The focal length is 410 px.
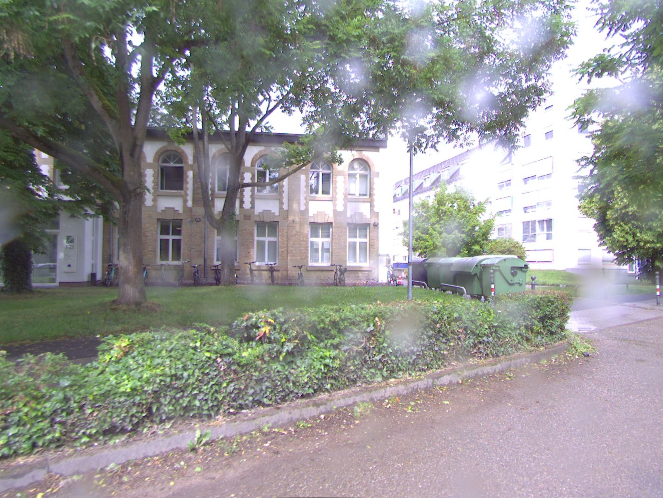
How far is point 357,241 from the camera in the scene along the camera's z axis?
23.2m

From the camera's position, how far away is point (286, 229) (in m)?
21.8

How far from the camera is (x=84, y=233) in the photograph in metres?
18.5

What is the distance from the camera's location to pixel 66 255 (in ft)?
59.3

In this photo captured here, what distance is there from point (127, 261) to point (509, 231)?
46.9 m

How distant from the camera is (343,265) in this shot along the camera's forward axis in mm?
22316

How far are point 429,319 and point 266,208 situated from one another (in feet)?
58.0

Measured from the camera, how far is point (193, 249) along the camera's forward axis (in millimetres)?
20913

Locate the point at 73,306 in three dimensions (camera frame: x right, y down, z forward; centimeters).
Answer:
(-510, 109, 791)

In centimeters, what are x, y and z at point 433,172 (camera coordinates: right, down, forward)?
(1703, -1238, 6890)

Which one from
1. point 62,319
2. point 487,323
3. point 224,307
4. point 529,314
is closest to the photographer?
point 487,323

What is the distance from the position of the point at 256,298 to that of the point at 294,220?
37.1 feet

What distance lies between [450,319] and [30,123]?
317 inches

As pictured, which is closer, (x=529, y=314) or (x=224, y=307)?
(x=529, y=314)

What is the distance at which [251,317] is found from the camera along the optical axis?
7.85 meters

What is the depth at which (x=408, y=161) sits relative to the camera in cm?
1091

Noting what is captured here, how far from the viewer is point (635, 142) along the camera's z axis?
11.8 meters

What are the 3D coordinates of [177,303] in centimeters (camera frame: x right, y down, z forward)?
(-345, 117, 900)

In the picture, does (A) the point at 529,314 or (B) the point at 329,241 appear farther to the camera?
(B) the point at 329,241

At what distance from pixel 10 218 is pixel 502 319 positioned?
12.3m

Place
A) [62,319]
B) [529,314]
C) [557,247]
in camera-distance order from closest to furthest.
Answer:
1. [529,314]
2. [62,319]
3. [557,247]

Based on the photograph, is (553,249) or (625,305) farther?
(553,249)

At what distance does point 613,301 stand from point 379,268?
36.7 ft
